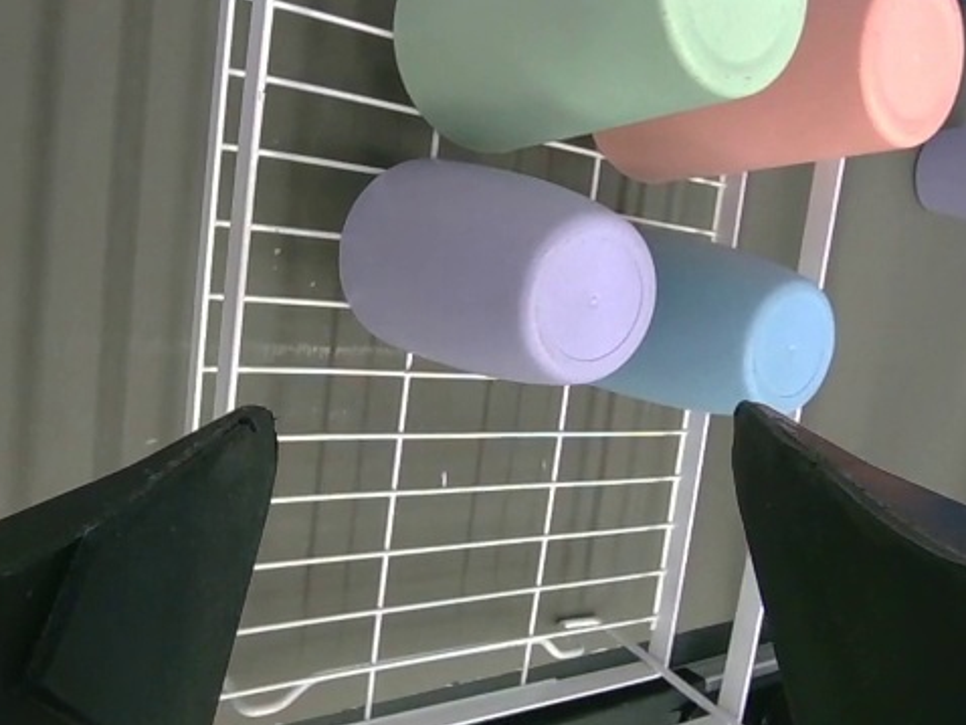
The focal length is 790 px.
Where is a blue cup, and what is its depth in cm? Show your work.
Position in the image: (742, 330)
Edge pixels: (702, 411), (748, 254)
Size in pixels = √((748 − 702)² + (411 − 254)²) = 164 px
True size ≈ 6.2 cm
Distance from the camera = focal length × true size ÷ size in pixels = 790 × 6.2 ÷ 164 = 29.9 cm
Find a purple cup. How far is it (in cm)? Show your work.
Position in the image: (481, 269)
Edge pixels: (472, 370), (521, 176)
Size in pixels = √((521 − 472)² + (370 − 176)²) = 200 px
True size ≈ 6.3 cm
Distance from the camera = focal length × true size ÷ size in pixels = 790 × 6.3 ÷ 200 = 24.9 cm
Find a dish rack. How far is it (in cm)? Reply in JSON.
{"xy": [473, 528], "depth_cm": 41.2}
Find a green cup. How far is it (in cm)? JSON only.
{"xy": [613, 9], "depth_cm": 21.3}
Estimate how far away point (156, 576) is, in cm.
10.1
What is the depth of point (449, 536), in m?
0.405
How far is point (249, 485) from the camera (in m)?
0.136
